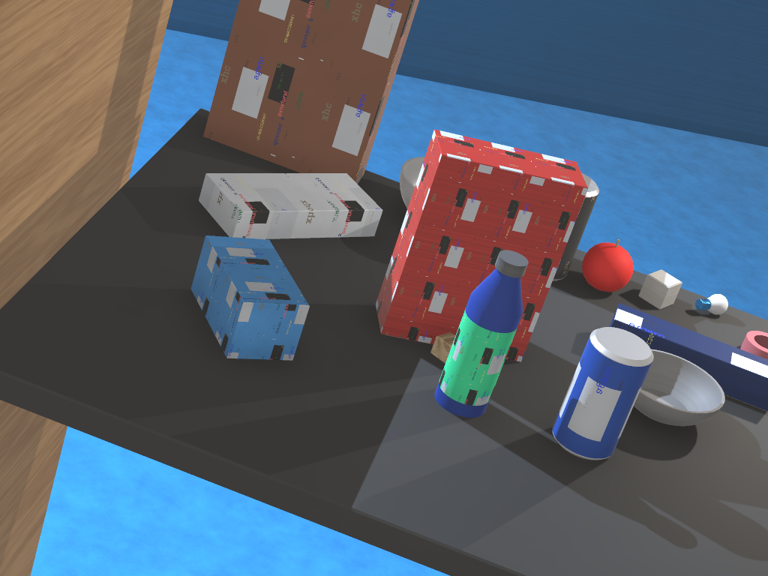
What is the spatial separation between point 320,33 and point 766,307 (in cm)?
268.3

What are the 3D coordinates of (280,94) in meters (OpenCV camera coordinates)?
(-0.124, -0.232, 2.094)

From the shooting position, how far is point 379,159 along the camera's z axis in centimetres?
458.9

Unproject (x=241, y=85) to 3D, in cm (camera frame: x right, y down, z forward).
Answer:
(-17.1, -24.3, 210.0)

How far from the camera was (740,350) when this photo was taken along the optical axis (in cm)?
197.2

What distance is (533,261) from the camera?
1820 millimetres

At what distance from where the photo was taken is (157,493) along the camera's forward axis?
3.073 metres

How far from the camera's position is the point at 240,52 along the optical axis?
208.3 cm

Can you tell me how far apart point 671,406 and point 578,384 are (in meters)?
0.203

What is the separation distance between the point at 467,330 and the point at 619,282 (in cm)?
40.4

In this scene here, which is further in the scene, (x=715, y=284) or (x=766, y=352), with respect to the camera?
(x=715, y=284)

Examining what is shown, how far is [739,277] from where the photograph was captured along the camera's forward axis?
4608mm

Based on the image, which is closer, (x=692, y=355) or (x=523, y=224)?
(x=523, y=224)

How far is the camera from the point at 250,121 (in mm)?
2117

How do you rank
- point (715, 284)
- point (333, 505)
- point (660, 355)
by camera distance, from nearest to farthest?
1. point (333, 505)
2. point (660, 355)
3. point (715, 284)

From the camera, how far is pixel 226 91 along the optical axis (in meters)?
2.108

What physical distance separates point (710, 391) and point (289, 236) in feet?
1.630
